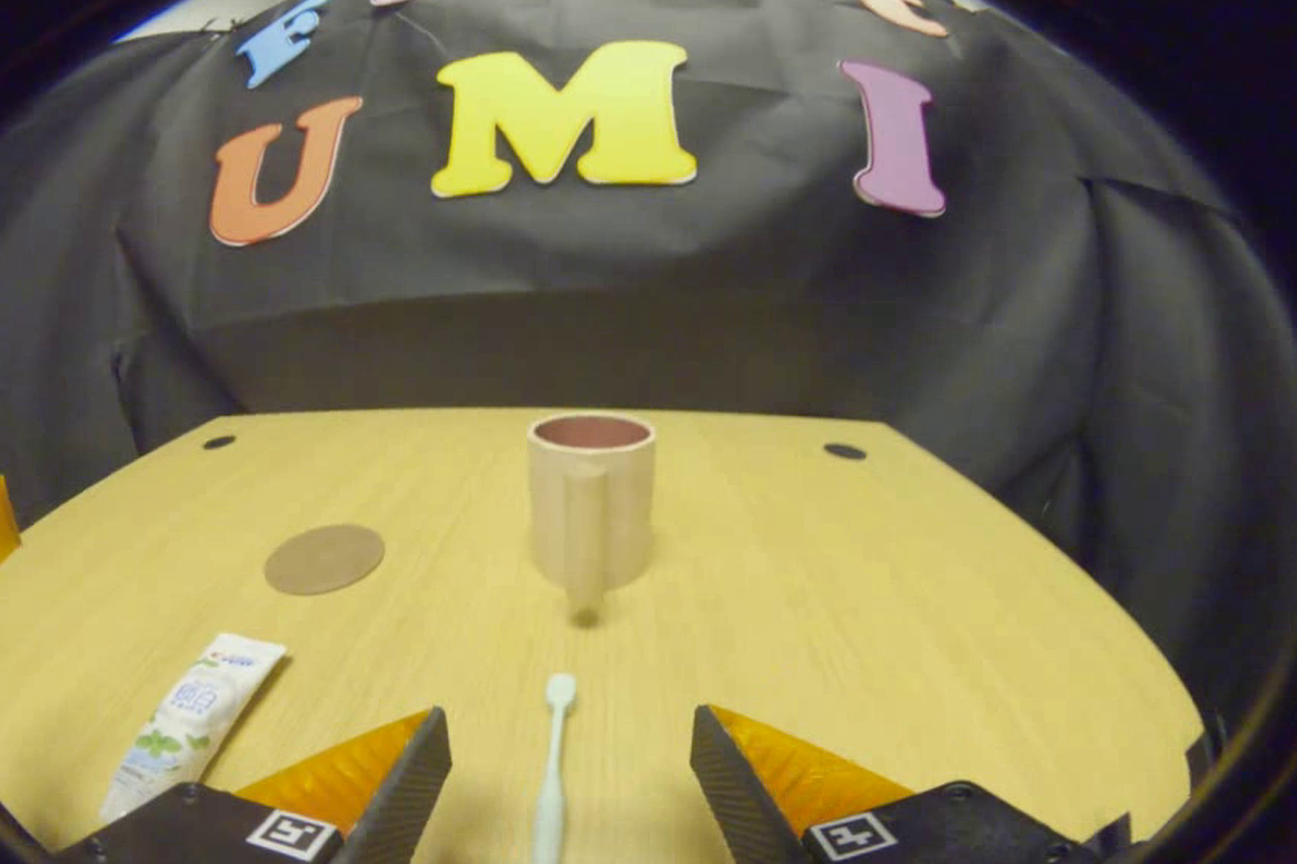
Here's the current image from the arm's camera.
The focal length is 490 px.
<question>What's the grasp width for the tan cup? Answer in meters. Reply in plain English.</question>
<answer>The estimated width of the tan cup is 0.072 m.</answer>
